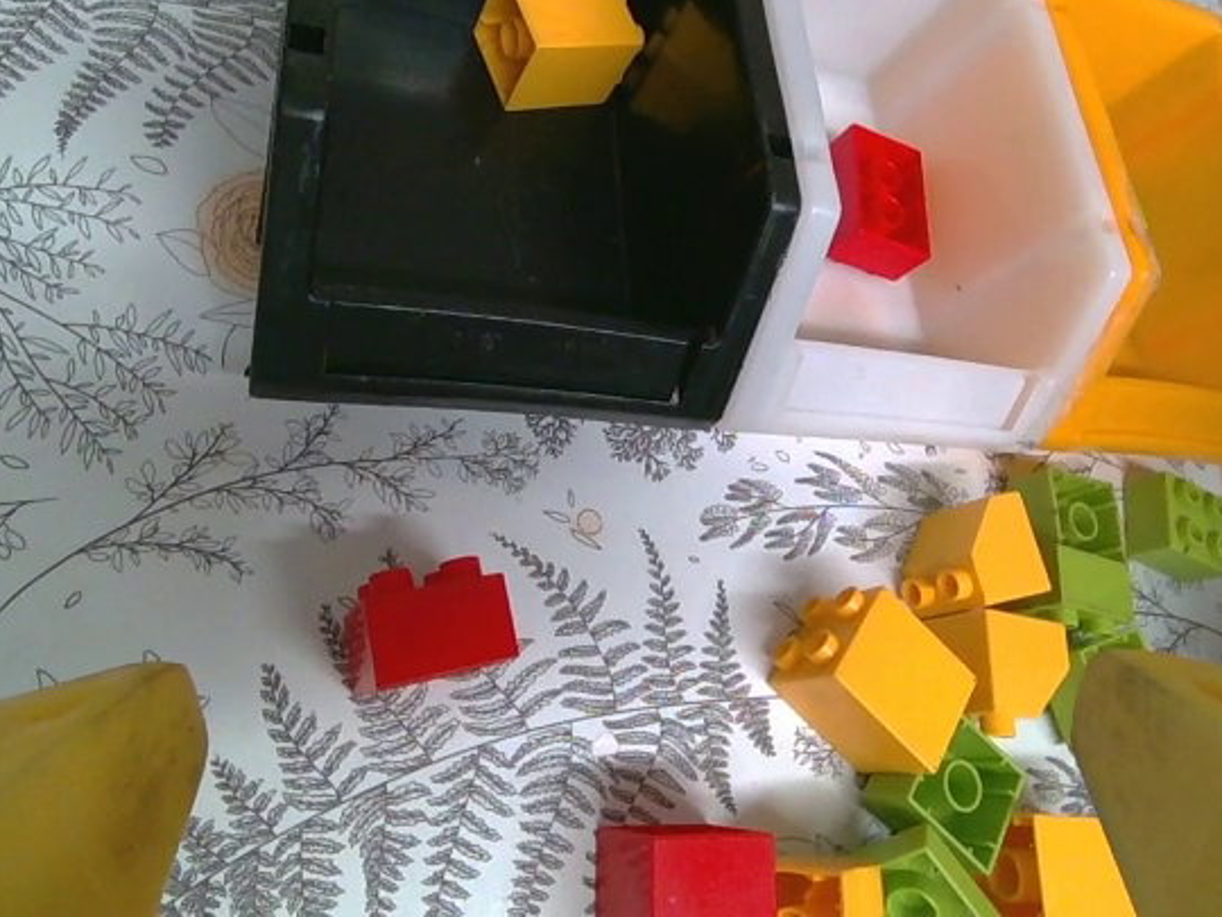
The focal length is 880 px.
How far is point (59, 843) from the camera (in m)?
0.073
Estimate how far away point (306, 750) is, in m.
0.198
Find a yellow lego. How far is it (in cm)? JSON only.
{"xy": [557, 35], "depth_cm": 26.3}
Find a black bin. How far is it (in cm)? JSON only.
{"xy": [503, 263], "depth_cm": 26.3}
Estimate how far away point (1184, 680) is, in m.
0.081
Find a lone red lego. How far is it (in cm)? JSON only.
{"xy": [435, 623], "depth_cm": 19.0}
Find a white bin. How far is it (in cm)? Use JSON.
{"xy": [953, 35], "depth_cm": 32.9}
